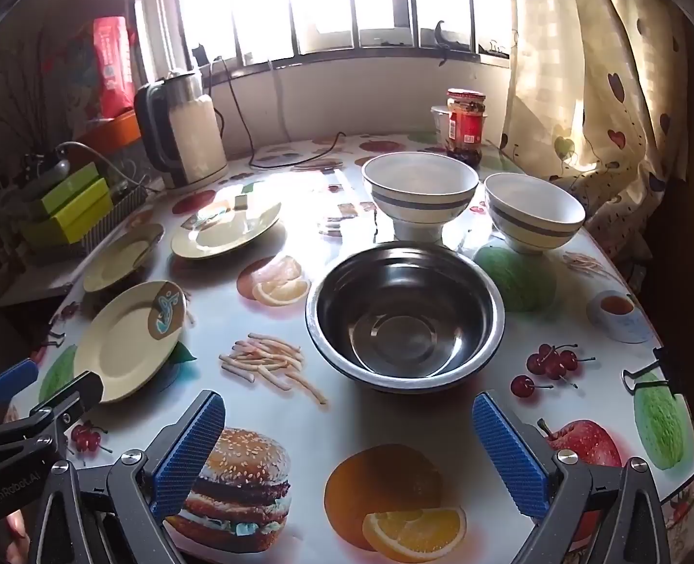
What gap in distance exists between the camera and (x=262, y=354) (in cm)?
21.5

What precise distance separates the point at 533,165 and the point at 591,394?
1.816 feet

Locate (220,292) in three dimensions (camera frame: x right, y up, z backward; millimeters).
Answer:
(-123, -9, -272)

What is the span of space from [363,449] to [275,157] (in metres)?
0.591

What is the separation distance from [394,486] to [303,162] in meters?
0.537

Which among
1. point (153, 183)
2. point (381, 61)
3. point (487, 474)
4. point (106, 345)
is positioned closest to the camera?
point (487, 474)

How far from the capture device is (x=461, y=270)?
21.0cm

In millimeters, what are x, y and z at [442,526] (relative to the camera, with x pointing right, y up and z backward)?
(51, -128, -112)

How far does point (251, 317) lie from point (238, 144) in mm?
618

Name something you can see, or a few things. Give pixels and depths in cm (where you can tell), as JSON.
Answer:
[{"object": "red-lidded jar", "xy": [466, 123], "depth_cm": 42.3}, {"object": "curtain", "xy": [604, 84]}, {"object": "steel bowl", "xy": [405, 317], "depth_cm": 22.3}]

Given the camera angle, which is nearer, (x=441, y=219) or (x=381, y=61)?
(x=441, y=219)

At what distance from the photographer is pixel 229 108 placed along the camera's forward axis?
2.047 ft

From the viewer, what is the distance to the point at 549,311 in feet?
0.704

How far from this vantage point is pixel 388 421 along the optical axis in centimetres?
16.6

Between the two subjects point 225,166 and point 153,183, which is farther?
point 153,183

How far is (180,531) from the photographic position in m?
0.111

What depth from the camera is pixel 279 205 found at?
1.164ft

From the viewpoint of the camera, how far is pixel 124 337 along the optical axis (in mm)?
235
